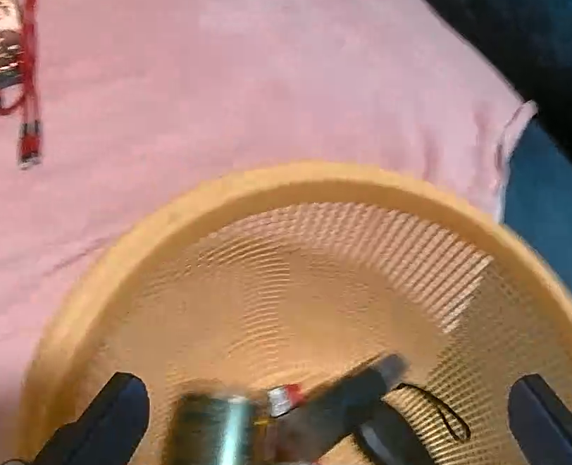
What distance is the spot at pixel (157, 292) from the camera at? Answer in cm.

14.5 centimeters

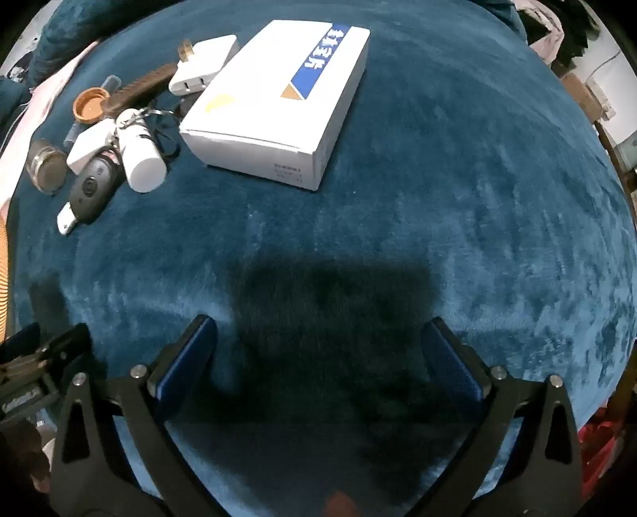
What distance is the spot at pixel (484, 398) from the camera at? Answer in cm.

5.6 centimeters

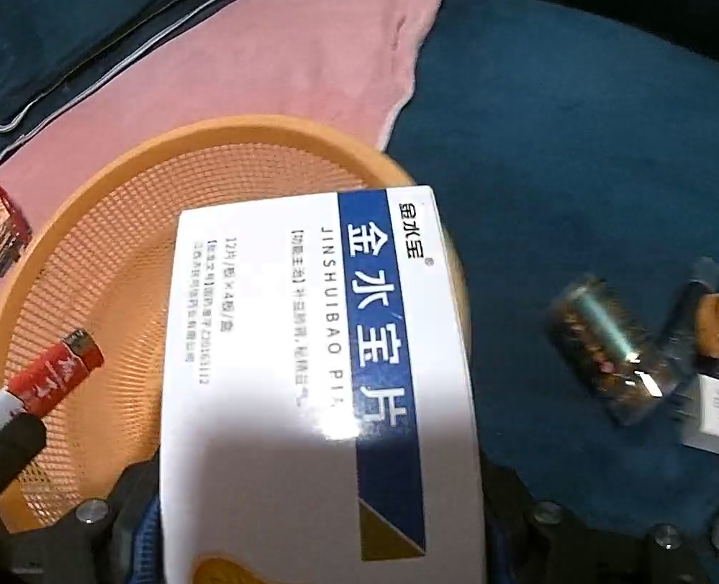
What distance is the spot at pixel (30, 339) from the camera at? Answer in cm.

20.2 centimeters

